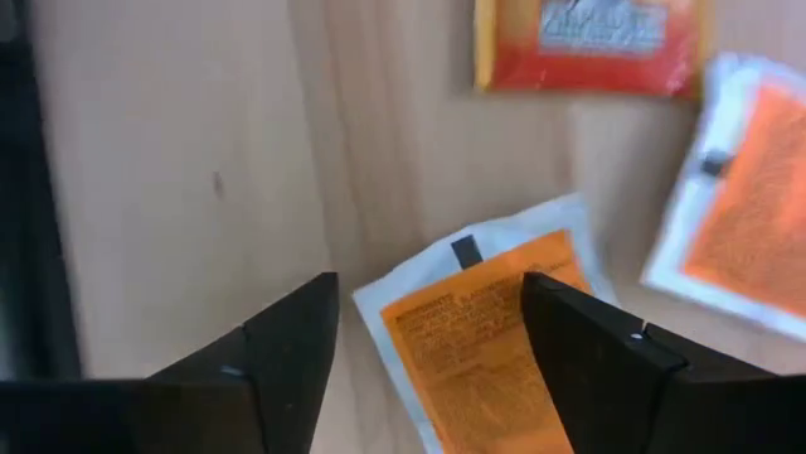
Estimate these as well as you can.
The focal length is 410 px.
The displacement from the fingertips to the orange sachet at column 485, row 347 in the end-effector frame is 11 mm to the right, 10 mm down and 8 mm back.
